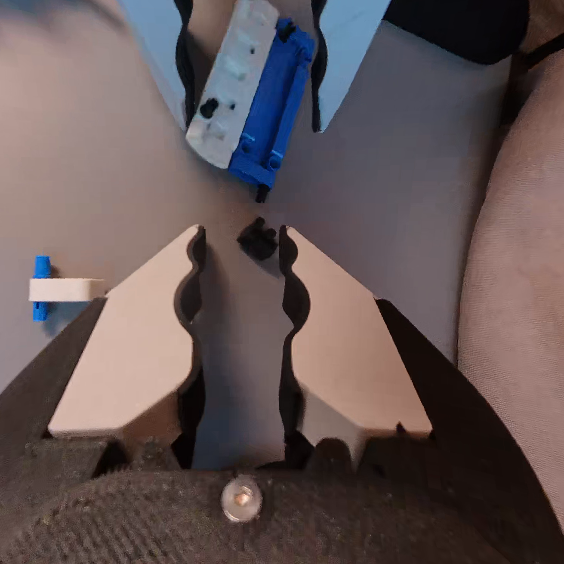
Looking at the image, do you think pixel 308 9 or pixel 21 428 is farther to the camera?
pixel 308 9

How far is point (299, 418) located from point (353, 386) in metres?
0.01

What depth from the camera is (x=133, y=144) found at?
0.14 meters

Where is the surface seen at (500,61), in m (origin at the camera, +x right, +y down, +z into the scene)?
(0.165, -0.170, 0.277)

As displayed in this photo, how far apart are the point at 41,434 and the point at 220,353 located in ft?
0.33

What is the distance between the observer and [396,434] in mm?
67

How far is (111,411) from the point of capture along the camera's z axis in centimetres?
6.4

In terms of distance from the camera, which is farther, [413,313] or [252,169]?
[413,313]

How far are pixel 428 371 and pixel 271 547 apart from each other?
48mm

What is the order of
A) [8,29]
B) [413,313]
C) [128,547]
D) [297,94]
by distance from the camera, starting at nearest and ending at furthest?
[128,547], [8,29], [297,94], [413,313]

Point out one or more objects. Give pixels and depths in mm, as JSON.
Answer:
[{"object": "black connector", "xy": [258, 242], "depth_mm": 160}]

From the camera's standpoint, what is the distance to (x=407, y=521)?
5.2 cm

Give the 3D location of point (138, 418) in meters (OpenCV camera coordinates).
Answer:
(-0.027, 0.025, 0.063)

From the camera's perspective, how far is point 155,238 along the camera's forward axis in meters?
0.14

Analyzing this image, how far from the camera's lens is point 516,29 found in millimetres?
258

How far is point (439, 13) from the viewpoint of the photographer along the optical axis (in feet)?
0.72

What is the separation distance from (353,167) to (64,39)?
0.502 ft

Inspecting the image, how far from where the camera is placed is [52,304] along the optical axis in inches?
4.91
